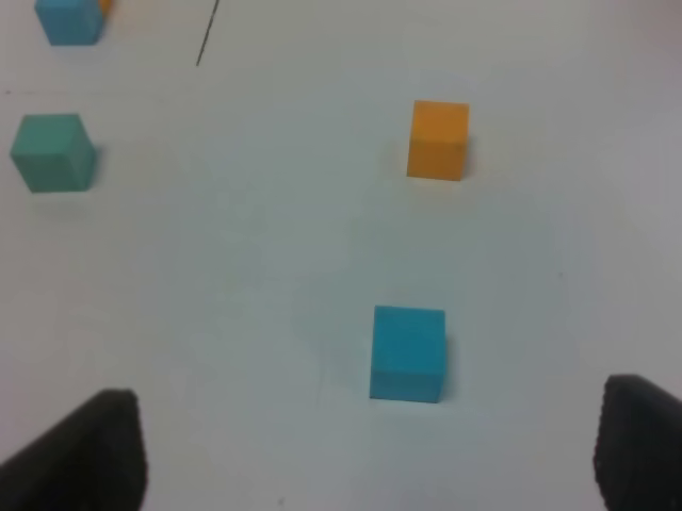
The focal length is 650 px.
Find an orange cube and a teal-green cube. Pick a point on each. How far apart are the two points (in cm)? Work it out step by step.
Orange cube: at (439, 139), depth ~ 46.1 cm
Teal-green cube: at (52, 152), depth ~ 45.7 cm
Offset across the image ~ 27.1 cm
Depth offset = 46.1 - 45.7 = 0.4 cm
Distance = sqrt(offset across the image**2 + depth offset**2) = sqrt(27.1**2 + 0.4**2) = 27.1 cm
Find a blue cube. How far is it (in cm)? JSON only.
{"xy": [407, 353], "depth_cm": 36.1}
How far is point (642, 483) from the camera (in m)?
0.104
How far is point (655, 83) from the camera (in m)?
0.560
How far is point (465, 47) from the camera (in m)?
0.595
